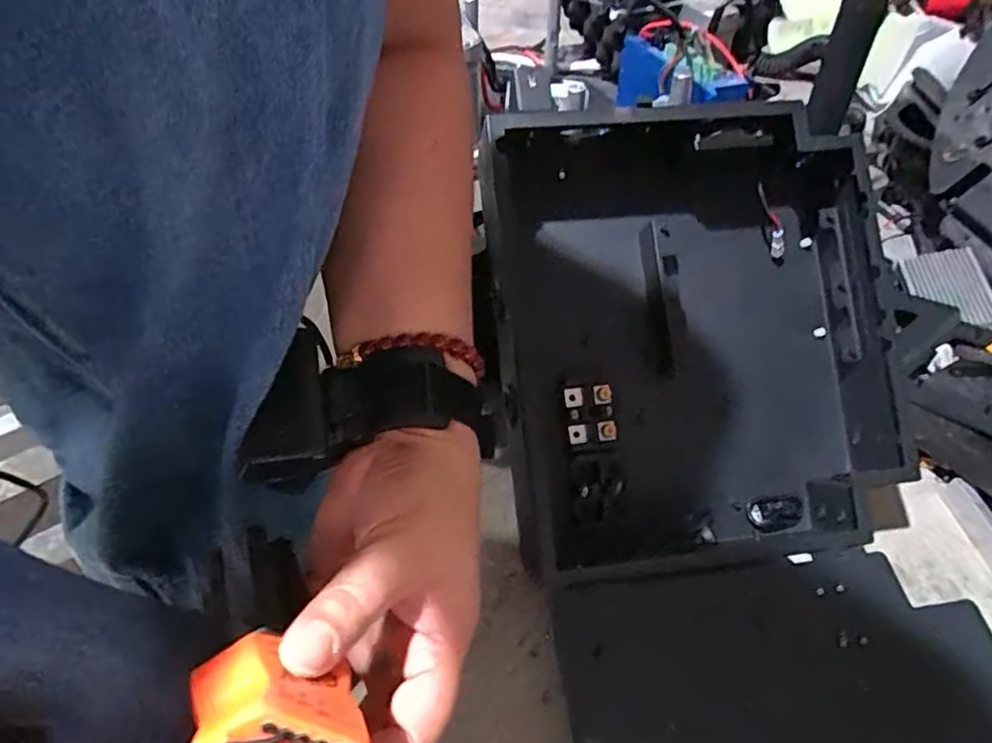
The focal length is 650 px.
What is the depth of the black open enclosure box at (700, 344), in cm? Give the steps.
Edges: (703, 103), (703, 568)
True size ≈ 37.1 cm
Size in the image = 568 - 103 = 465 px
Distance = focal length * true size / size in the image = 650 * 37.1 / 465 = 51.9 cm
